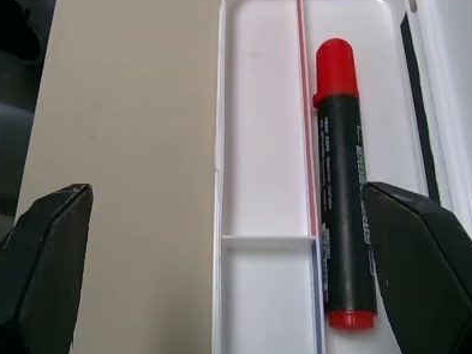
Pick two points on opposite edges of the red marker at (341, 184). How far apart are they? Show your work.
Actual span ≈ 1.6 cm
Edge pixels: (321, 186), (364, 182)
Span in pixels = sqrt((364 - 321)^2 + (186 - 182)^2) = 43 px
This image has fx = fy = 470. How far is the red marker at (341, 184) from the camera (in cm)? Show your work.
Distance = focal length * actual span / span in pixels = 470 * 1.6 / 43 = 17.5 cm
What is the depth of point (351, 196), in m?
0.174
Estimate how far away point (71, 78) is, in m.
0.239
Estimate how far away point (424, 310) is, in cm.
9.0
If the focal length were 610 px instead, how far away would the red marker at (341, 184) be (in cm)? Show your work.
Distance = focal length * actual span / span in pixels = 610 * 1.6 / 43 = 22.7 cm
